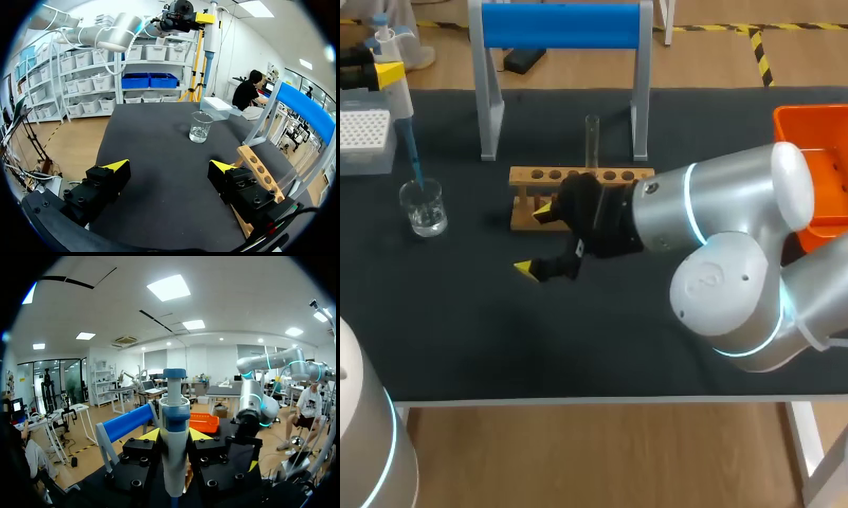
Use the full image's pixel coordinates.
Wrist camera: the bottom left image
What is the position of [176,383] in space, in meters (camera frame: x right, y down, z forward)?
(0.002, -0.003, 0.082)

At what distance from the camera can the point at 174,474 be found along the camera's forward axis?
0.260 ft

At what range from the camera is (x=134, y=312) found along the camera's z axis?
6.748 feet

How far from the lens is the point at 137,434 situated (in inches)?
80.07

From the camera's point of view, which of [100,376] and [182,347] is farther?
[182,347]

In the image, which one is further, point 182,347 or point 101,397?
point 182,347

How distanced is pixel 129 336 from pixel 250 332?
14.379 feet

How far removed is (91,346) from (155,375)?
12.222ft

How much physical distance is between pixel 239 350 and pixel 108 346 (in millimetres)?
6239

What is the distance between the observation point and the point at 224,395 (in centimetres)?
183.3

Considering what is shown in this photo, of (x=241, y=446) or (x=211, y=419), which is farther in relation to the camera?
(x=211, y=419)

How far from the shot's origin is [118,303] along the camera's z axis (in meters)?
1.512

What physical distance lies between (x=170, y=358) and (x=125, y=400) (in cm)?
315.2

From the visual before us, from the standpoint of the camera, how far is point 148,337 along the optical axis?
4.027 m

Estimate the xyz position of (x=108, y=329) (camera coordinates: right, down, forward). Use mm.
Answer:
(-1959, -1750, 2626)

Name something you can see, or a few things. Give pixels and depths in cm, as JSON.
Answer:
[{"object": "white-and-blue plastic pipette", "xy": [173, 434], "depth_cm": 7.7}]

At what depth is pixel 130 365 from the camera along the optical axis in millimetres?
5733

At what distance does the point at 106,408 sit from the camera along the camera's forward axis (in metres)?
3.584
